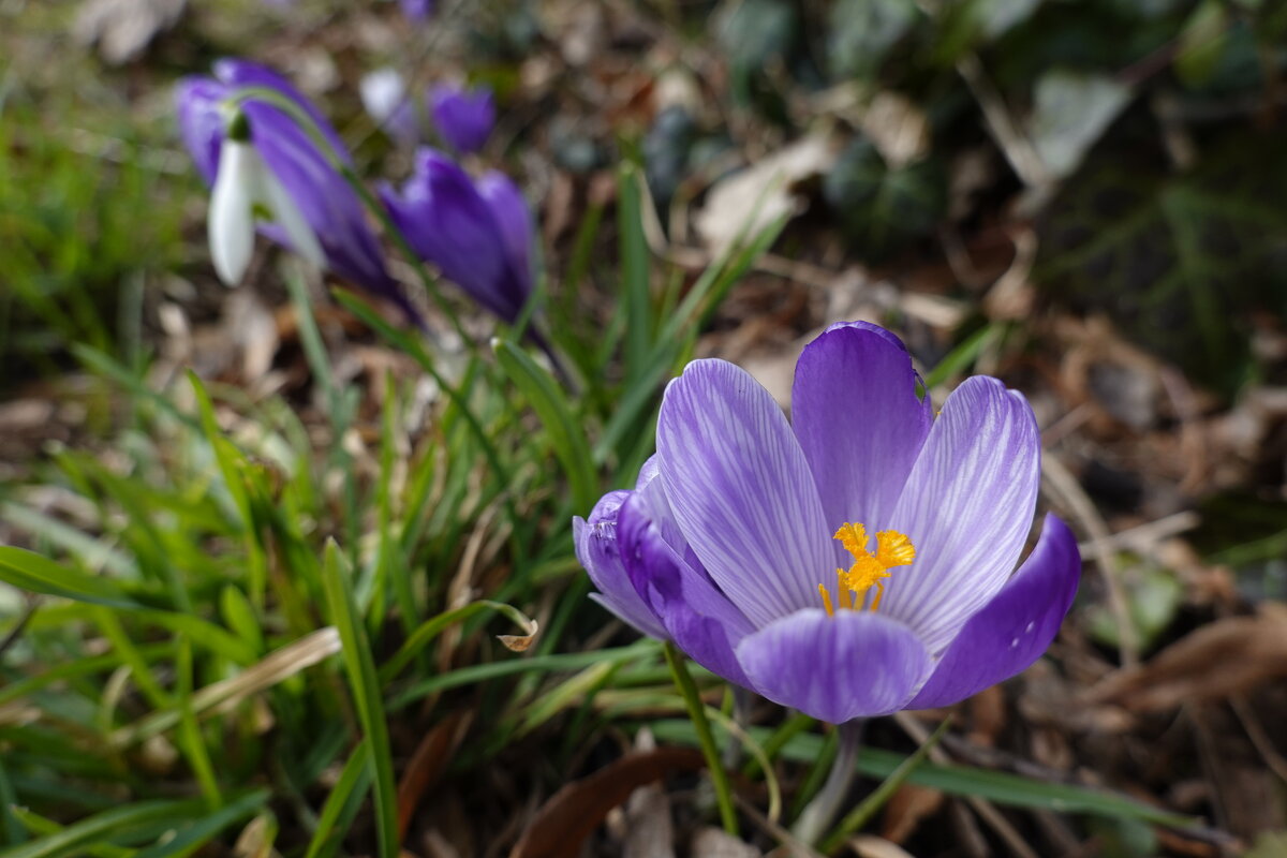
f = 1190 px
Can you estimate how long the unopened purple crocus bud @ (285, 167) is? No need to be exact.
Approximately 6 centimeters.
